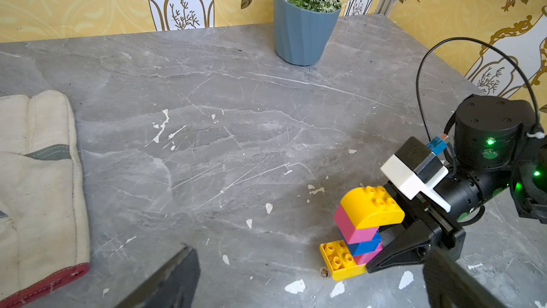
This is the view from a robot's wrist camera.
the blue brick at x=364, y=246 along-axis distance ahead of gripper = 9.7 cm.
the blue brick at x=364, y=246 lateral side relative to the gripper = Right.
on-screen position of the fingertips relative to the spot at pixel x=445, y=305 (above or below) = Above.
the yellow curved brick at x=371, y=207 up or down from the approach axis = Down.
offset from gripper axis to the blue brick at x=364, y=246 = Right: 5.7 cm, down: 11.8 cm.
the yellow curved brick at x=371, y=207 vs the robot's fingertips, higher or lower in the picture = Higher.
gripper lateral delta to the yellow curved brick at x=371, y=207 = Right: 5.8 cm.
